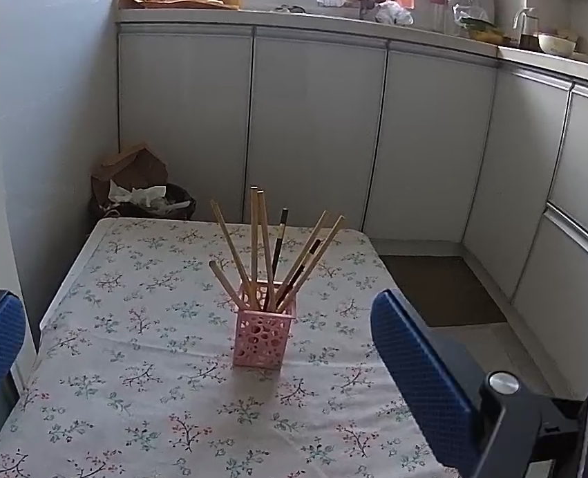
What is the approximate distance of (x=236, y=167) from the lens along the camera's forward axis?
126.9 centimetres

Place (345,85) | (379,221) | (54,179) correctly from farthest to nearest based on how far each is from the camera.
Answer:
(379,221) > (345,85) > (54,179)

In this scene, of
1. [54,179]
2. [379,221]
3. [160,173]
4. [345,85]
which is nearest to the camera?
[54,179]

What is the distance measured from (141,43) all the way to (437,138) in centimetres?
95.6

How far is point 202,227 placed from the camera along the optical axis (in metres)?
0.89

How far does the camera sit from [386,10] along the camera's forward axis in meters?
1.46

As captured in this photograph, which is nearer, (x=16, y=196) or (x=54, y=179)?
(x=16, y=196)

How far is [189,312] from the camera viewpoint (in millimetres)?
647

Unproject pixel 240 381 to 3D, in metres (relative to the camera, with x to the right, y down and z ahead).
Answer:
(-0.063, 0.189, 0.540)

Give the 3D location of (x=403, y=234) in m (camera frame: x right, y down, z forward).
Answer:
(0.384, -0.006, 1.456)

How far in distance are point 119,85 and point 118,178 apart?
306mm

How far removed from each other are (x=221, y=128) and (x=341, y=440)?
0.97 m

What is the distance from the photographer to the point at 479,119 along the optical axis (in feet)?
4.19

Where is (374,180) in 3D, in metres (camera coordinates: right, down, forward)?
(0.261, -0.178, 1.341)

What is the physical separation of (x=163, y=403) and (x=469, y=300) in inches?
43.70

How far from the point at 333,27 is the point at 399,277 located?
80.6cm

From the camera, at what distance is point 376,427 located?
0.49m

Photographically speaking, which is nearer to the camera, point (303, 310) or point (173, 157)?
point (303, 310)

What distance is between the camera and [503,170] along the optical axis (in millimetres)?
1222

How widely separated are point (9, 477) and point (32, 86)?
0.63m

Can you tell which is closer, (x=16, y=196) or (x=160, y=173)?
(x=16, y=196)

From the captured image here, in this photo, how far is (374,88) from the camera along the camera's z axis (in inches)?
47.34

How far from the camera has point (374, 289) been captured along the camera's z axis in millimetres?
771
